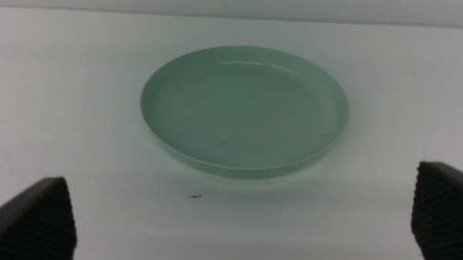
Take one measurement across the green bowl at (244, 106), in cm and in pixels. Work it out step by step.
Real span: about 19.0 cm
Edge pixels: (142, 112), (348, 112)
Apparent span = 348 - 142 = 206 px
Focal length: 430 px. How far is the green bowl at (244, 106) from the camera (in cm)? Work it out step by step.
Distance from the camera = focal length * real span / apparent span = 430 * 19.0 / 206 = 39.7 cm
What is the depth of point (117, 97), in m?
0.422
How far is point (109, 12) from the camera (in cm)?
58.0
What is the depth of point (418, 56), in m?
0.519
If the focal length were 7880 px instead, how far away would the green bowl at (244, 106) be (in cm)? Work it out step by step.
Distance from the camera = focal length * real span / apparent span = 7880 * 19.0 / 206 = 726.8 cm
